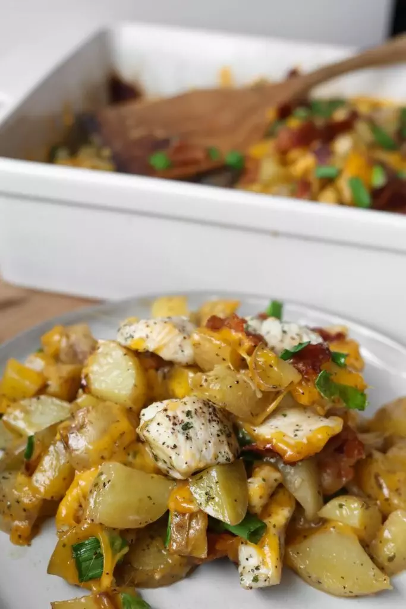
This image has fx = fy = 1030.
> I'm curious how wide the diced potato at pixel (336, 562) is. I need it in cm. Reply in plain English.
To fit around the diced potato at pixel (336, 562), the fingers should spread 2.2 cm.
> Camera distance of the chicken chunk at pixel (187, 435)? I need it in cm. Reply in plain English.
Relative to the camera, the chicken chunk at pixel (187, 435) sits at a depth of 33.9 cm.
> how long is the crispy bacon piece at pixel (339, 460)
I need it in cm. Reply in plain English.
Taking its longest dimension, the crispy bacon piece at pixel (339, 460) measures about 2.5 cm.
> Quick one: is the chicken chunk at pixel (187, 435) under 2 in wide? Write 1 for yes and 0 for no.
1
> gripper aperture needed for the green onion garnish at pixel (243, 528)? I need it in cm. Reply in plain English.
The estimated width of the green onion garnish at pixel (243, 528) is 0.9 cm.
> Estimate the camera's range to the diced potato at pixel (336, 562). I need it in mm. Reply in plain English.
In this image, the depth of the diced potato at pixel (336, 562) is roughly 343 mm.
